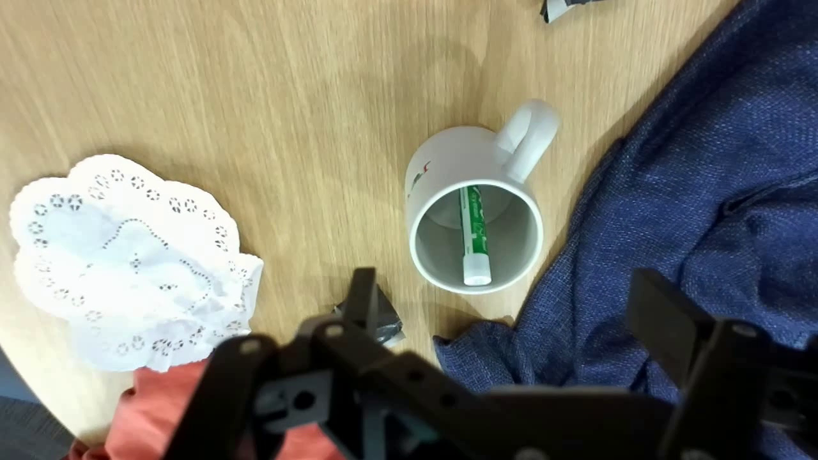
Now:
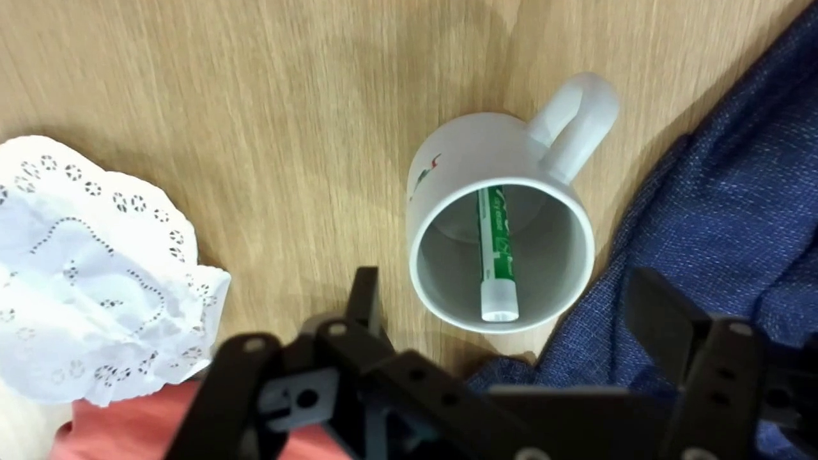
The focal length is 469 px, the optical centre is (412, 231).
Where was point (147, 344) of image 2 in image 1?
[197, 319]
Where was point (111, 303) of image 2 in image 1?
[168, 286]
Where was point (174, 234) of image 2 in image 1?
[219, 229]
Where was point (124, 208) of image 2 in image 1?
[178, 210]
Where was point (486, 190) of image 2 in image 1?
[465, 188]
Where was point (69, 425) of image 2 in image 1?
[132, 390]
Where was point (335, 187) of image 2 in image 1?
[347, 187]
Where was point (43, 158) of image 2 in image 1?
[113, 172]
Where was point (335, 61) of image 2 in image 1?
[346, 90]
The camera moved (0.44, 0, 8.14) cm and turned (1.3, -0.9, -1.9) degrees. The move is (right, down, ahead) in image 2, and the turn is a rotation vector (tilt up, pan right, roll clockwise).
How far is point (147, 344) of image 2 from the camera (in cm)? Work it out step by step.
Match in image 1: (197, 319)
Lens distortion: small
Without the rotation = (197, 319) rotated by (-1.3, 0.9, 1.9) degrees = (202, 322)
Shift in x = 202 - 147 = 55 px
Pixels from centre = 202 - 412 = -210 px
Depth = (focal length * move right - pixels from centre * move ahead) / shift = (469 * 0.44 - (-210) * 8.14) / 55 = (206.36 - (-1709.4)) / 55 = 1915.76 / 55 = 34.8 cm
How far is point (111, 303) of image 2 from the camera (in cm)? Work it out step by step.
Match in image 1: (168, 286)
Lens distortion: small
Without the rotation = (168, 286) rotated by (-1.3, 0.9, 1.9) degrees = (175, 288)
Shift in x = 175 - 111 = 64 px
Pixels from centre = 175 - 412 = -237 px
Depth = (focal length * move right - pixels from centre * move ahead) / shift = (469 * 0.44 - (-237) * 8.14) / 64 = (206.36 - (-1929.18)) / 64 = 2135.54 / 64 = 33.4 cm
